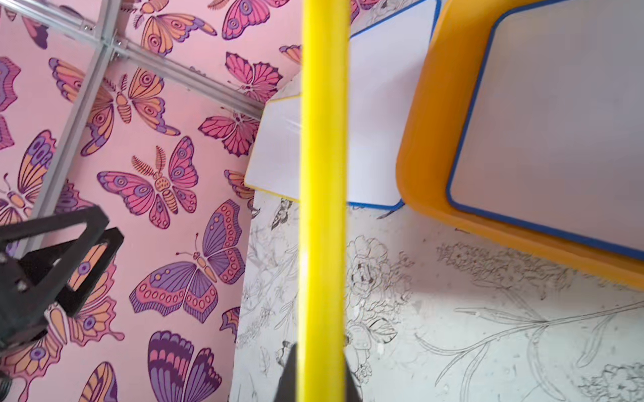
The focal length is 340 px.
- Checking: how far is pixel x=422, y=57 from my camera right now? A rough figure will do.
- 471mm.
- Checking: how far is pixel x=159, y=109 from my camera right now? A rough figure will do.
- 787mm.
- Checking: how far is pixel x=362, y=256 from my camera right now? A rough figure will do.
- 480mm.
